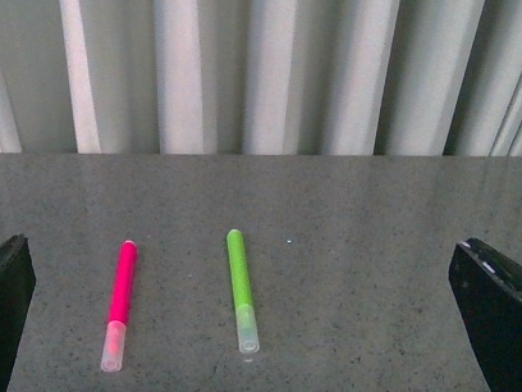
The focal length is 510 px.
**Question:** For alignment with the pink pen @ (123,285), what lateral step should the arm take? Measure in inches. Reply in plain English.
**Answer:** 2.7 in left, approximately.

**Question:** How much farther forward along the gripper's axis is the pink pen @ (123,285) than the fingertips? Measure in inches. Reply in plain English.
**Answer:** The pink pen @ (123,285) is 9.7 in ahead.

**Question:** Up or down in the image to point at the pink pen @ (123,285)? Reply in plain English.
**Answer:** Down, toward the pink pen @ (123,285).

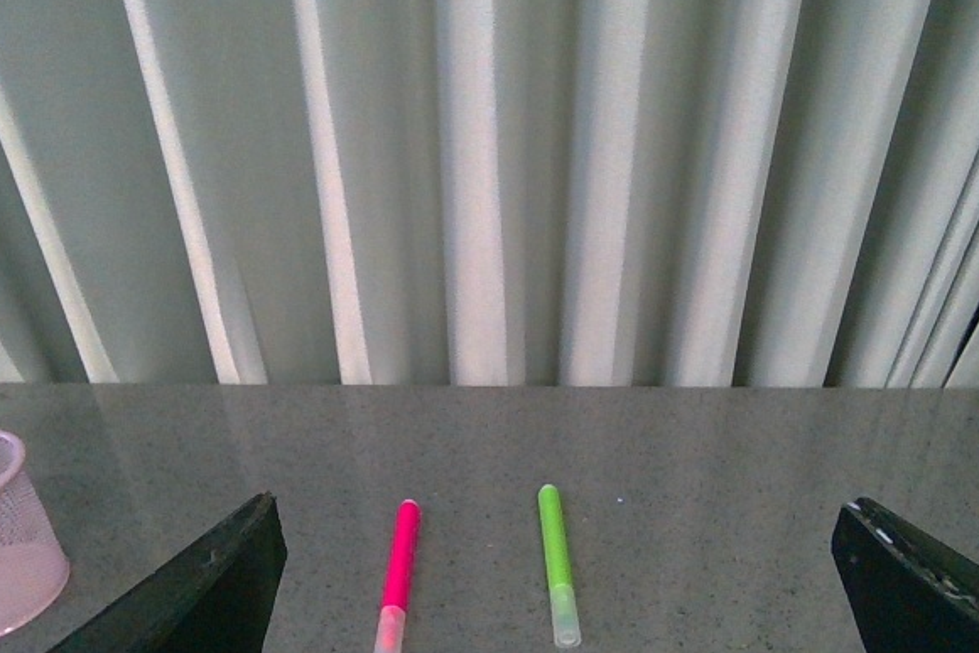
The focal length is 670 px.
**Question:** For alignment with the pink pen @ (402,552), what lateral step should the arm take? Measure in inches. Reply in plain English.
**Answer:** 2.7 in left, approximately.

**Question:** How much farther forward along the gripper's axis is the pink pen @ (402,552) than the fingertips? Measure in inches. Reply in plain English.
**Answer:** The pink pen @ (402,552) is 9.9 in ahead.

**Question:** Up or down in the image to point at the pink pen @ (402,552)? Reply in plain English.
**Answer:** Down, toward the pink pen @ (402,552).

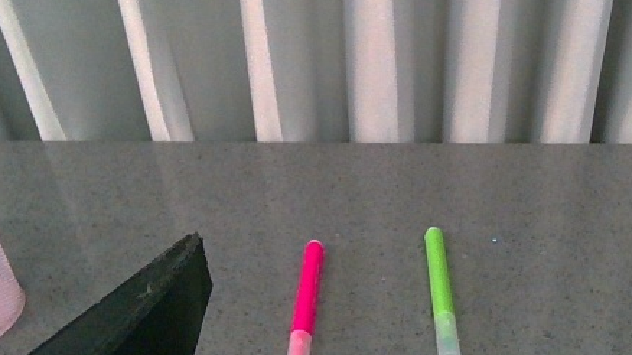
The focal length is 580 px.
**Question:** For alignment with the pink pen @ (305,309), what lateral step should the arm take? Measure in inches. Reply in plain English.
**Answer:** 2.8 in left, approximately.

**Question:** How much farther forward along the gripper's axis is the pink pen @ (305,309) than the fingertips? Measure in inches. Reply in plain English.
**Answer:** The pink pen @ (305,309) is 8.9 in ahead.

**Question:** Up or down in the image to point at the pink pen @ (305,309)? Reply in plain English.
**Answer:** Down, toward the pink pen @ (305,309).

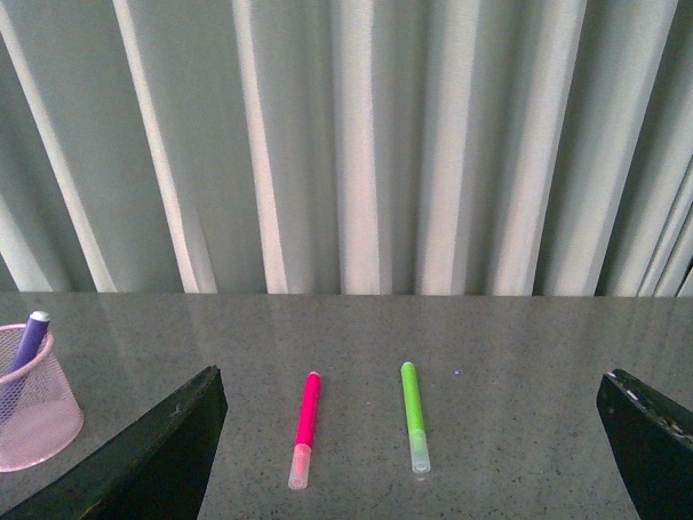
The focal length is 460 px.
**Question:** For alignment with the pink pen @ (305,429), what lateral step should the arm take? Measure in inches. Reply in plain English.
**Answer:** 2.6 in left, approximately.

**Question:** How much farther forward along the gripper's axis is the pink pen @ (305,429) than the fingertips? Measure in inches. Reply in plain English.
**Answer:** The pink pen @ (305,429) is 8.7 in ahead.

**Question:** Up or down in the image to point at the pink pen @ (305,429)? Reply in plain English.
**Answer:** Down, toward the pink pen @ (305,429).

